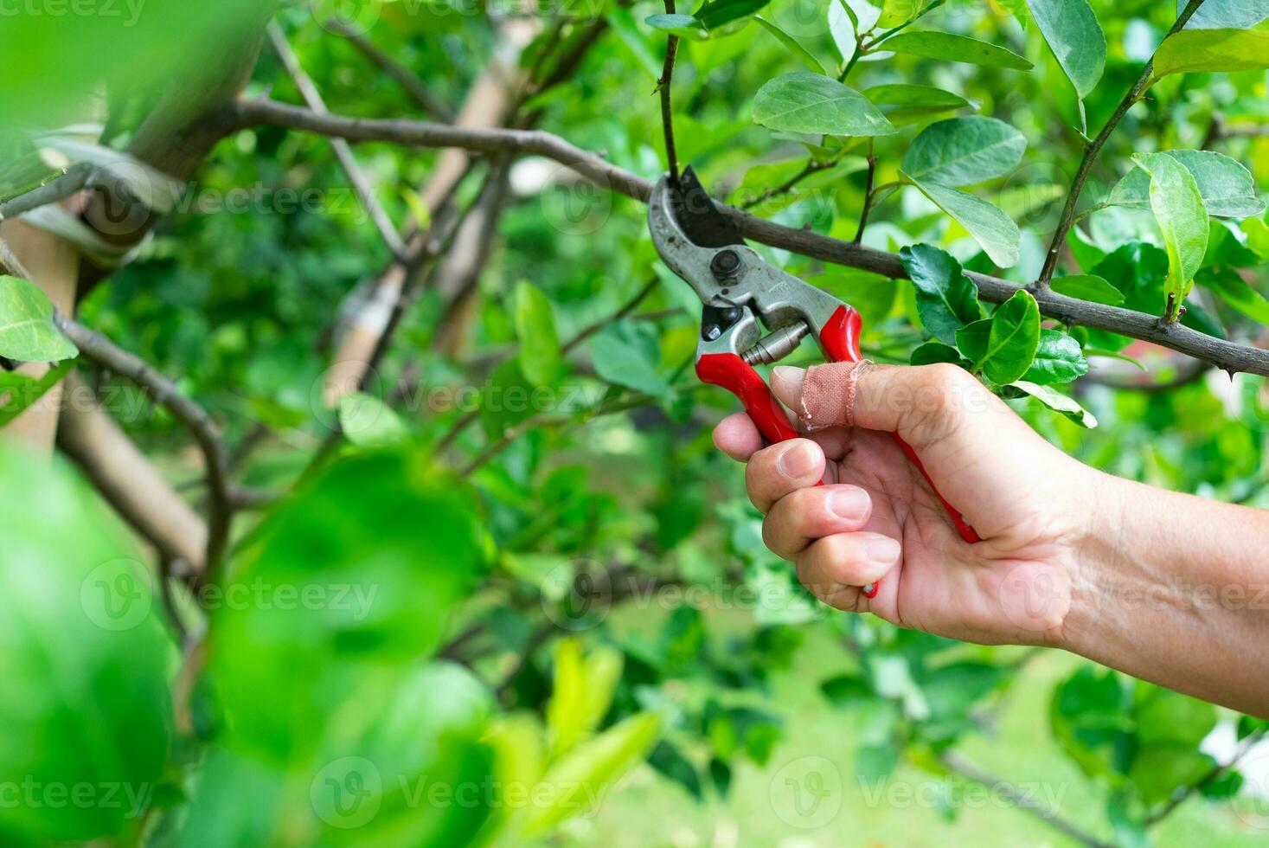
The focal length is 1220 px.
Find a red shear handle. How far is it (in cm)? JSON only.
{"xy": [848, 352], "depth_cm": 47.8}
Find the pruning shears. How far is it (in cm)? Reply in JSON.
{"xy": [750, 309], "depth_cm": 49.8}
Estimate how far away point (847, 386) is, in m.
0.481
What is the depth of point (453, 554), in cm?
24.2
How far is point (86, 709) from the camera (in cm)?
23.6
